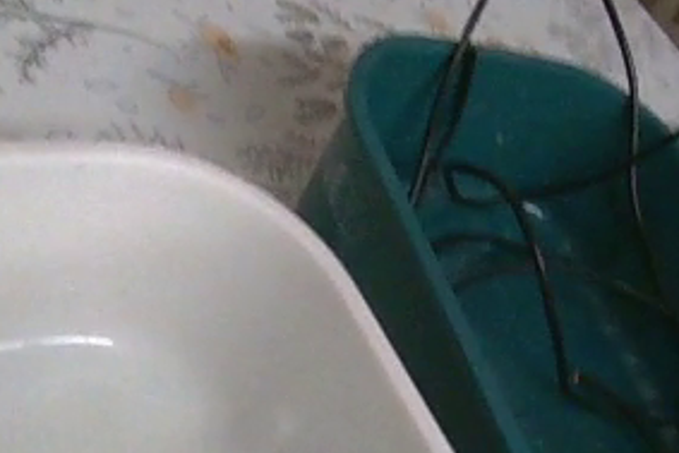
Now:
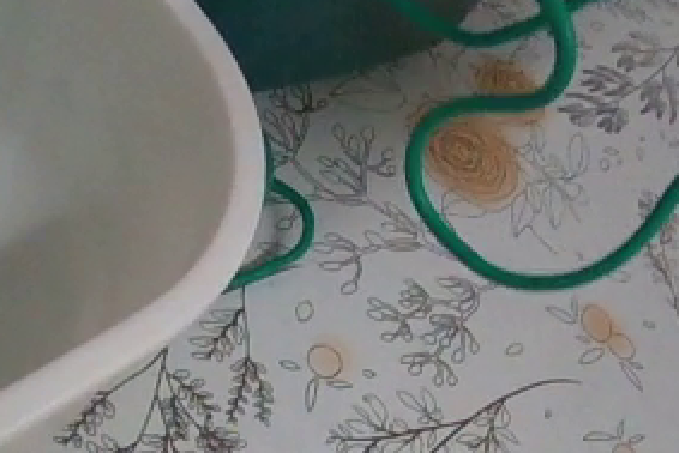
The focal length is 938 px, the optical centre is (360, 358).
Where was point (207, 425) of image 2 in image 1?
out of view
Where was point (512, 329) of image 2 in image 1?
out of view
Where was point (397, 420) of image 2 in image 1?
out of view
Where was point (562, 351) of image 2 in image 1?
out of view
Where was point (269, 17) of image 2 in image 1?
out of view
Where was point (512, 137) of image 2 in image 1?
out of view
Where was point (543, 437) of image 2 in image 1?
out of view
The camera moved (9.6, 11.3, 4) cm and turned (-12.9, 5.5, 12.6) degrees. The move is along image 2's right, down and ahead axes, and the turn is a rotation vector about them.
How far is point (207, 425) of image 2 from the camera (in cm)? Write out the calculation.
Match in image 1: out of view, so can't triangulate
Estimated depth ≈ 20.0 cm
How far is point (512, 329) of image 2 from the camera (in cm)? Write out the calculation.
Match in image 1: out of view, so can't triangulate
Estimated depth ≈ 25.6 cm
